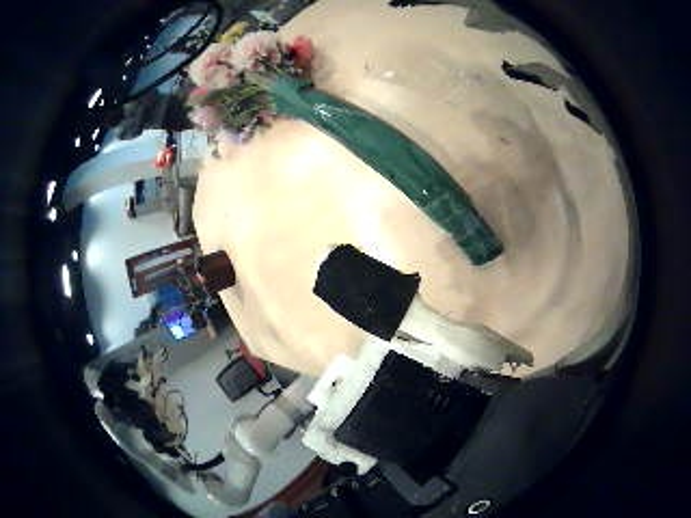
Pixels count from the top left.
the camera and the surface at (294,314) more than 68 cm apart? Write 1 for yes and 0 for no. 0
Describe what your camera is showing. A fisheye view shows a tall green vase with pink and red flowers on a pale surface, with a gripper in front and a room with a chair and a lit screen beyond.
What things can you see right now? I can see flowers, a green vase, a pale tabletop, a gripper, a chair and a lit screen.
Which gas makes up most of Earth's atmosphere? Nitrogen
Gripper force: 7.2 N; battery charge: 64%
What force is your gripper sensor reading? 7.2 N
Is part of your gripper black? Yes, it is.
